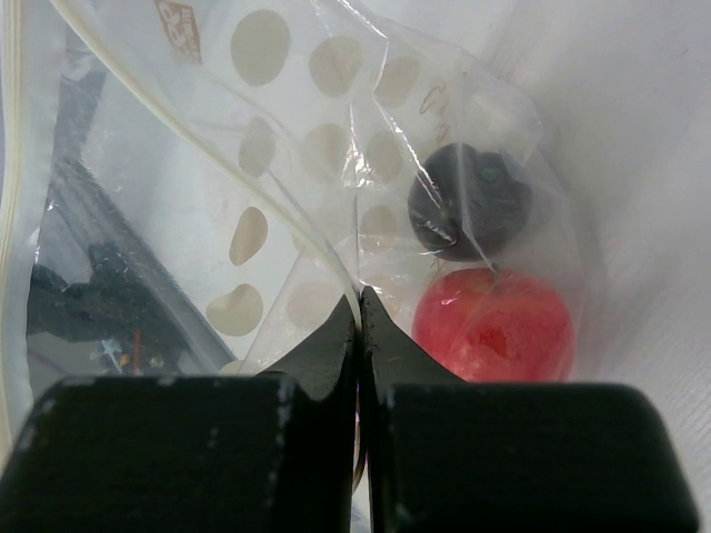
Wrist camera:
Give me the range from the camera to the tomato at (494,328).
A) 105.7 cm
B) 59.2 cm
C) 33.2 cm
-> C
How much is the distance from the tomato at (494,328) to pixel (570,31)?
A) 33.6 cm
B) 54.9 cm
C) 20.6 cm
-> C
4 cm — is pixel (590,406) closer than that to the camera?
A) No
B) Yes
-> A
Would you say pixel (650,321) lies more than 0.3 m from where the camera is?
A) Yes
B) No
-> B
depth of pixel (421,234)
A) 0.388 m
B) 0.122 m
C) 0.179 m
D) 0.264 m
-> A
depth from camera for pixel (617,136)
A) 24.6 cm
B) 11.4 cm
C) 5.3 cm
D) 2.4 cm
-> A
